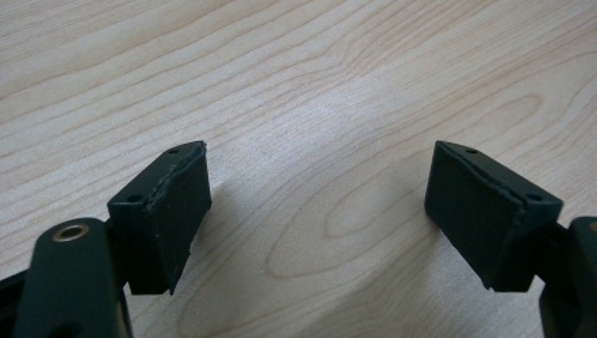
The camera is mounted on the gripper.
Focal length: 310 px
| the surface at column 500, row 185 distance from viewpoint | 7 centimeters |
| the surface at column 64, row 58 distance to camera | 13 centimeters |
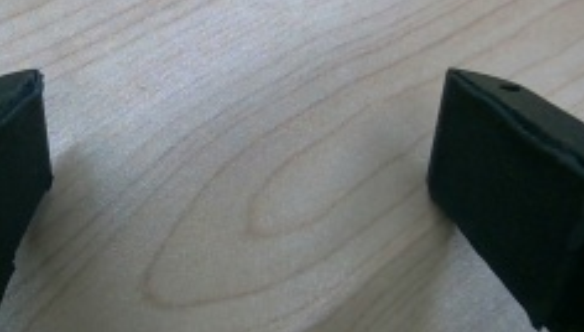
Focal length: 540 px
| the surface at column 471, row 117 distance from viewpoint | 9 centimeters |
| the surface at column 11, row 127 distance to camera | 7 centimeters |
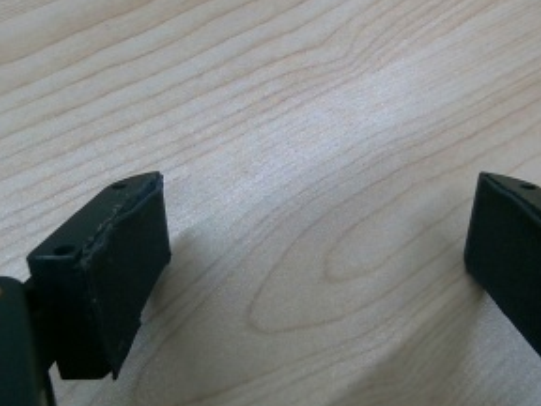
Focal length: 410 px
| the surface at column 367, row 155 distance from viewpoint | 12 centimeters |
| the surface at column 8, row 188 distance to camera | 11 centimeters |
